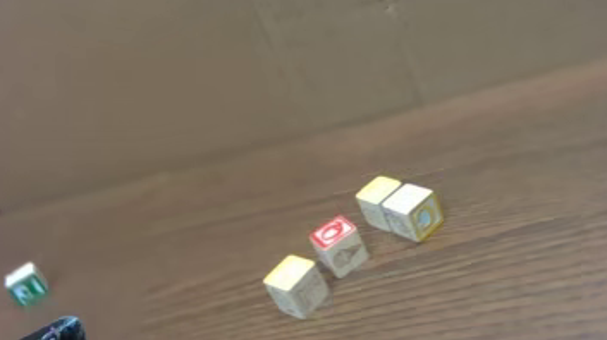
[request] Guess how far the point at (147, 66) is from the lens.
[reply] 73.5 cm
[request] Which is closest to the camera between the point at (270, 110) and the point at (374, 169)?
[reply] the point at (374, 169)
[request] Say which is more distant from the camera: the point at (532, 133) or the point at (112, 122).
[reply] the point at (112, 122)
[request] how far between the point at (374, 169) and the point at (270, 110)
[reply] 20.6 cm
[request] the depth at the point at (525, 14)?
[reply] 54.4 cm
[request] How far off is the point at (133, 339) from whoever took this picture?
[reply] 48.2 cm
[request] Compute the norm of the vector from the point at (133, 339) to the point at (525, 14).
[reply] 47.7 cm
